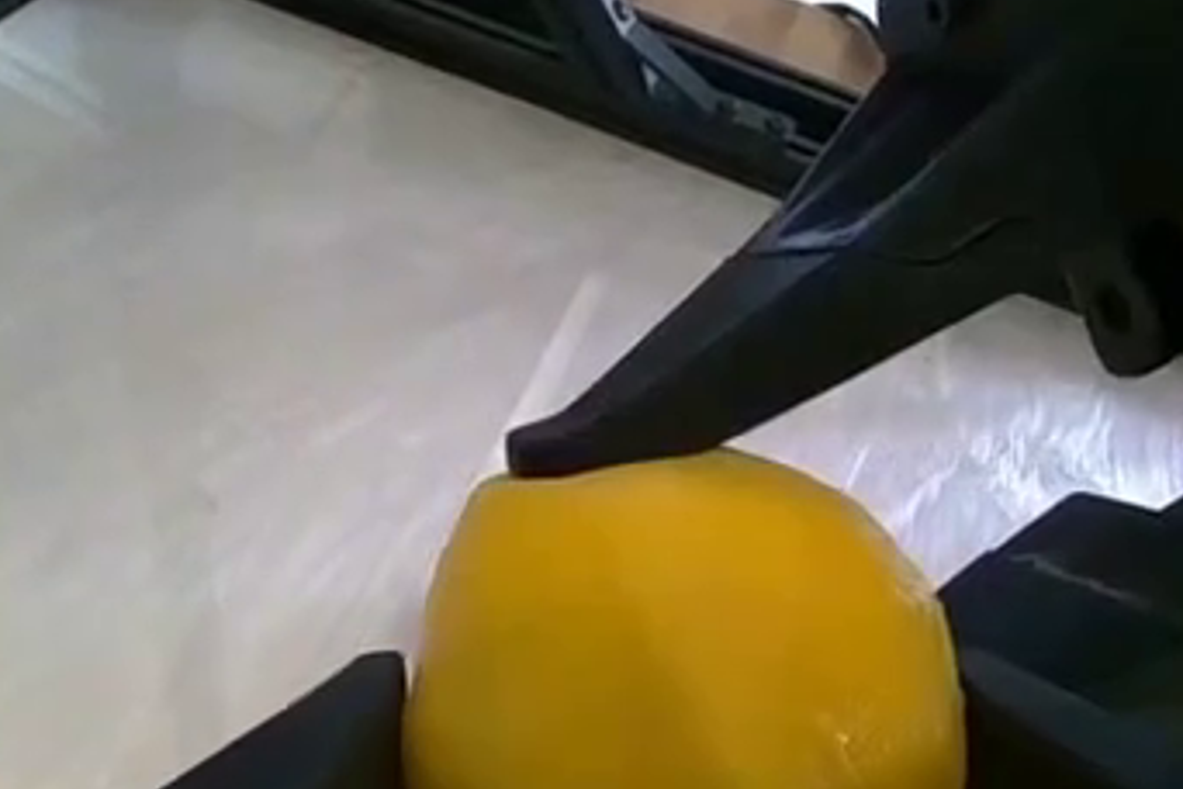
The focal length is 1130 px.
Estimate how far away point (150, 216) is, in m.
0.37
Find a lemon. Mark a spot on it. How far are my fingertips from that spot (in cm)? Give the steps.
Where the fingertips would meet: at (693, 700), depth ≈ 10.9 cm
Lemon: at (468, 766), depth ≈ 9.1 cm
Ahead = object depth - fingertip depth = 9.1 - 10.9 = -1.8 cm
Right of the fingertips ≈ -2.0 cm
Down from the fingertips ≈ 0.2 cm
Distance = √(ahead² + right² + down²) = √((-1.8)² + (-2.0)² + 0.2²) = 2.7 cm
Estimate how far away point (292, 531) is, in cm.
29.9
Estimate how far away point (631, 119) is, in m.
0.45
